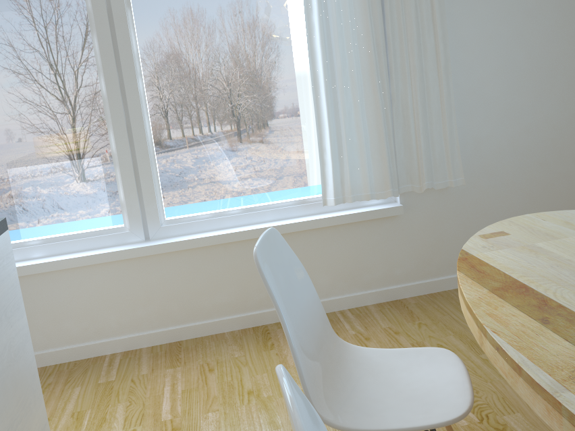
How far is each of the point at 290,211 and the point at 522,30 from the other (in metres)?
1.62

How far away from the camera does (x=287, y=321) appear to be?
1504 mm

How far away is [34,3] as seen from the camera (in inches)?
112

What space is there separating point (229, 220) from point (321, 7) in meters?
1.19

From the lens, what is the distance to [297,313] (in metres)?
1.62

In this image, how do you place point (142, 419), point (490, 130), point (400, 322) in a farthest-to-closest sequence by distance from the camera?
point (490, 130) → point (400, 322) → point (142, 419)

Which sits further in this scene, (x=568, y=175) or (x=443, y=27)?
(x=568, y=175)

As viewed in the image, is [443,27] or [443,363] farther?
[443,27]

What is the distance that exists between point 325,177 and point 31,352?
64.6 inches

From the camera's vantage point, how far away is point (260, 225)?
3168mm

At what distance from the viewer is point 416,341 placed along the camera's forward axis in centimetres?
284

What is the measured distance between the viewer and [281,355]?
2.89m

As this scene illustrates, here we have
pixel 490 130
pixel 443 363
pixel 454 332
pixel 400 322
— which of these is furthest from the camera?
pixel 490 130

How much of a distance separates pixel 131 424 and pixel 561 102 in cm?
277

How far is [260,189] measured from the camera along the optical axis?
3219 mm

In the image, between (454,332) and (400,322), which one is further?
(400,322)

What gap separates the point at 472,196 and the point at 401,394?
2005mm

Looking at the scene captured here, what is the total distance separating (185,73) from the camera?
3.03 m

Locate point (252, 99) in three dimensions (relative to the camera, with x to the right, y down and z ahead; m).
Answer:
(-0.18, -0.61, 3.11)

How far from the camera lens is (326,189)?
3.12 metres

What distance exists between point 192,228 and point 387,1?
60.8 inches

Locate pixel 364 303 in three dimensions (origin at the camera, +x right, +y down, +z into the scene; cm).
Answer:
(43, 49, 334)

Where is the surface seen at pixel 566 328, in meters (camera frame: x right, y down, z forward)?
(0.56, 0.23, 1.20)
